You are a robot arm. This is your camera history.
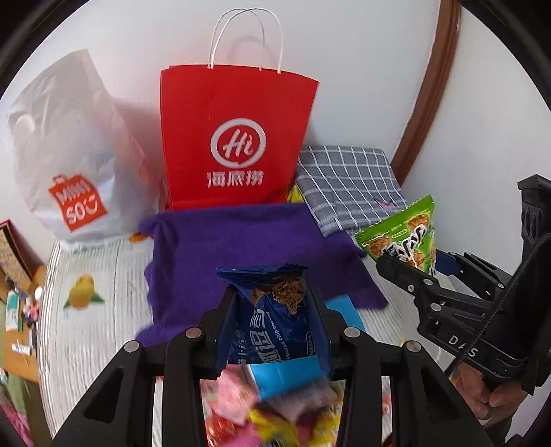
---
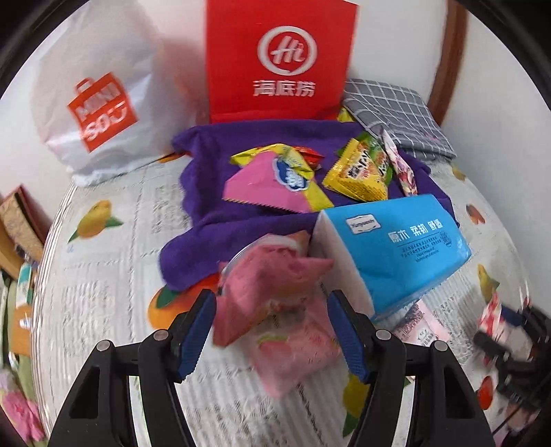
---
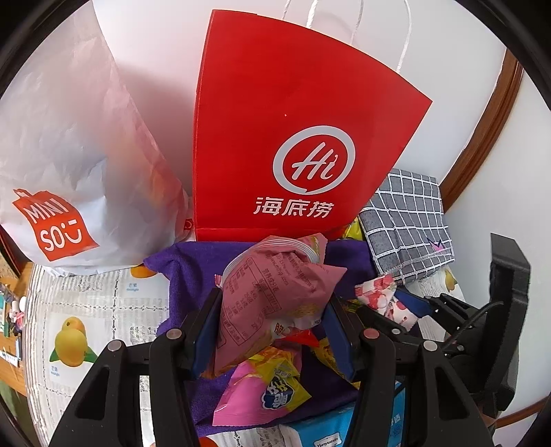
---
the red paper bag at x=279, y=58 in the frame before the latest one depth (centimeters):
22.1
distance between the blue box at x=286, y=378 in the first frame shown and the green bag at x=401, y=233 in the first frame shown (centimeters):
17.9
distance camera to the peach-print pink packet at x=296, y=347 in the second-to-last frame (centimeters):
12.7
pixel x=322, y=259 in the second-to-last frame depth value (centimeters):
13.8
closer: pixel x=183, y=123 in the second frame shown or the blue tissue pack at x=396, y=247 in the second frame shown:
blue tissue pack at x=396, y=247 in the second frame shown
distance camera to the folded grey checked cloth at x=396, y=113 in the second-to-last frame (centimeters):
36.4
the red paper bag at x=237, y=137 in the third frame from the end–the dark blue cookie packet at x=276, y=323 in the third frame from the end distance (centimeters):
27.0
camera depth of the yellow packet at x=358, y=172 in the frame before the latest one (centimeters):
21.7
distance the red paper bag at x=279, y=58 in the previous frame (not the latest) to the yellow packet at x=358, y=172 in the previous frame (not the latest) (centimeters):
20.2
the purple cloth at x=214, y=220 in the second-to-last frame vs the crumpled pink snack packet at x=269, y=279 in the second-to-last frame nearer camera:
crumpled pink snack packet
